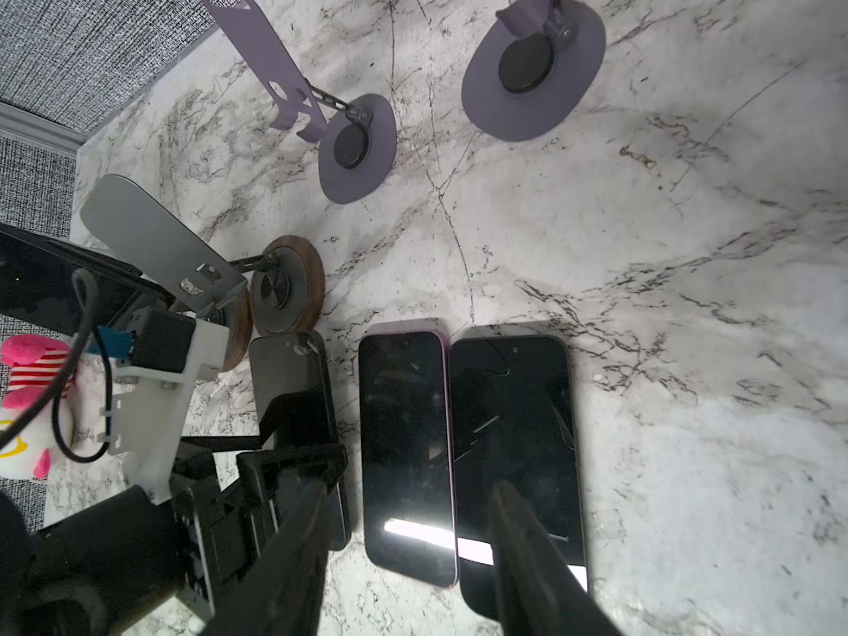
Q: Should the gripper translate right or left in the image frame to decrease separation from the empty grey stand at (160, 244)?
Options: left | right
A: left
Q: Is the phone at (289, 380) offset to the left relative to the end effector?
Options: Yes | No
A: Yes
Q: Would the fingertips undershoot the level of the phone at (289, 380) were the gripper moved 81mm forward along its axis?
Options: No | Yes
A: Yes
Q: In the image, does the phone at (289, 380) appear up or down from the empty grey stand at (160, 244)?
Options: up | down
A: down
